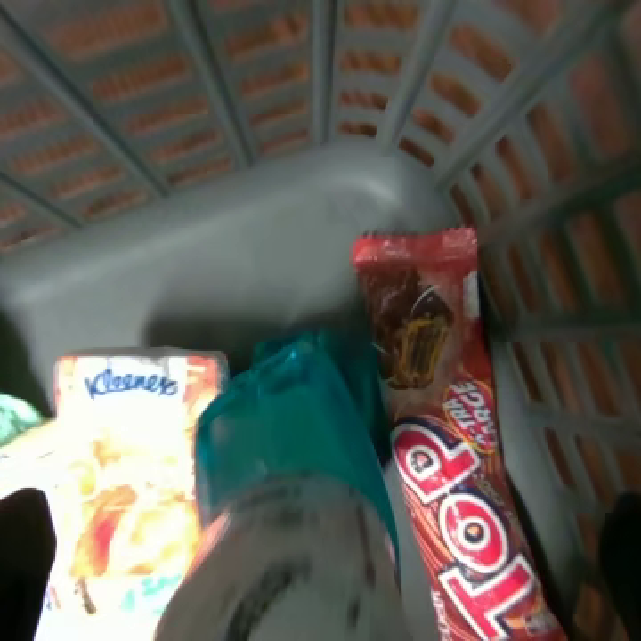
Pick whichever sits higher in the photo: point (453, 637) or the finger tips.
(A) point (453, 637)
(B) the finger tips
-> (B) the finger tips
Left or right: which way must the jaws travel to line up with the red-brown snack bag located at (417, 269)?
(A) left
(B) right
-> (B) right
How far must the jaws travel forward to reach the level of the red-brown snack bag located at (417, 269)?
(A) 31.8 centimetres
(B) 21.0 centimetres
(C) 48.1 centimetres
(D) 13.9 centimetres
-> (D) 13.9 centimetres
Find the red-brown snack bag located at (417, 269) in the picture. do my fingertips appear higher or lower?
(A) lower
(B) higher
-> (A) lower
